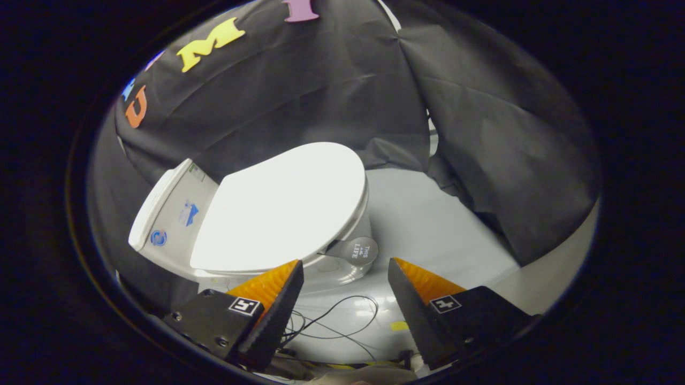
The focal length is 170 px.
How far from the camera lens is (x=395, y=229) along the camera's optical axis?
63.4 cm

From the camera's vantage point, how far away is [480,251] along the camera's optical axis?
0.437 metres

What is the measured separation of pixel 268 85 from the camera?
614mm

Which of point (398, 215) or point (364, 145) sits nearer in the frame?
point (398, 215)

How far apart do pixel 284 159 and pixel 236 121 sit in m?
0.650

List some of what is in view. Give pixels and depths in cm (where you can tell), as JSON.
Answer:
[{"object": "closed toilet lid", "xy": [283, 206]}, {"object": "plain grey floor", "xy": [428, 224], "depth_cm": 60.6}]

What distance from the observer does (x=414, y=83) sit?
0.564m

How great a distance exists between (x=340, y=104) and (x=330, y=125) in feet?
0.483

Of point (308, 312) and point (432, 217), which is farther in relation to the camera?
point (432, 217)

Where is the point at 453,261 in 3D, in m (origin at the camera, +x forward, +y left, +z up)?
(0.451, -0.353, -0.255)

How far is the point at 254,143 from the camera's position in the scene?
843 mm

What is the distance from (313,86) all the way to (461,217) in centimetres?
96.2

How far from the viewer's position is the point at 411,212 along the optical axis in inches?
26.71

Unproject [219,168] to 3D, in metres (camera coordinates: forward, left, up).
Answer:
(0.908, 0.863, 0.202)

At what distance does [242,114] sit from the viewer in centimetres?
69.4

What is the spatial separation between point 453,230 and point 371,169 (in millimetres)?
614

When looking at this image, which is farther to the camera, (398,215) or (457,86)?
(398,215)

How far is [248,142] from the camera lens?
83.2cm
